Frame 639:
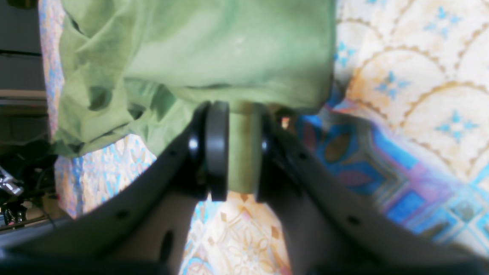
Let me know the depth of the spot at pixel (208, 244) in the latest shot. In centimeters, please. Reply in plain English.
The camera is separated from the spot at pixel (208, 244) in the latest shot by 21.1 cm.
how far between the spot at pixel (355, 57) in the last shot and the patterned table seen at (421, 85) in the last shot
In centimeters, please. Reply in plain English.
The distance separating the spot at pixel (355, 57) in the last shot and the patterned table seen at (421, 85) in the last shot is roughly 3.1 cm.
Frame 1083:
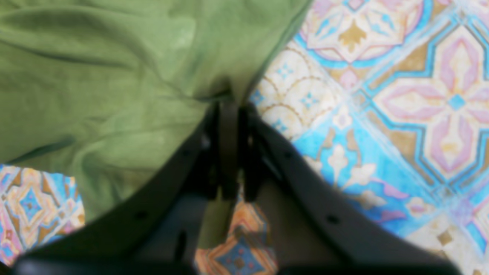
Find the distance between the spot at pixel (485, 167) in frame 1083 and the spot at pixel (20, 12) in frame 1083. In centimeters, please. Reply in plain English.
As the crow flies, the spot at pixel (485, 167) in frame 1083 to the spot at pixel (20, 12) in frame 1083 is 35.7 cm.
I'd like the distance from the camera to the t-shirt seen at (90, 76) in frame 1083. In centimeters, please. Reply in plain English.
The t-shirt seen at (90, 76) in frame 1083 sits 18.6 cm from the camera.
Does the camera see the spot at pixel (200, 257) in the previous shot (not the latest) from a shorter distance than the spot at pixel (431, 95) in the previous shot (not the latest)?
no
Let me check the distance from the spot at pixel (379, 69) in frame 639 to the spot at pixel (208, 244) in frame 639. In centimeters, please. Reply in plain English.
The direct distance between the spot at pixel (379, 69) in frame 639 and the spot at pixel (208, 244) in frame 639 works out to 18.8 cm.
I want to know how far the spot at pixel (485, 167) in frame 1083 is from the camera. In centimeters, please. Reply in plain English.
The spot at pixel (485, 167) in frame 1083 is at a depth of 14.1 cm.
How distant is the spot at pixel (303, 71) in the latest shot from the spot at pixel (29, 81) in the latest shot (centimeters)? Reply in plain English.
The vector from the spot at pixel (29, 81) in the latest shot to the spot at pixel (303, 71) in the latest shot has a length of 23.3 cm.
